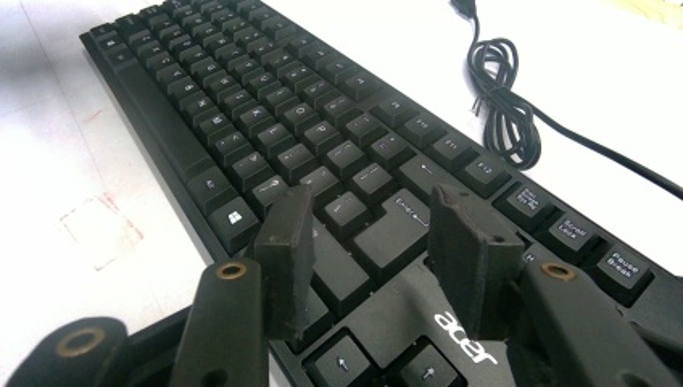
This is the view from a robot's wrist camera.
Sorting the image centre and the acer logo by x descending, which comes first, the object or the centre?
the object
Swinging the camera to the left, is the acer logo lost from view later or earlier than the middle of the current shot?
earlier
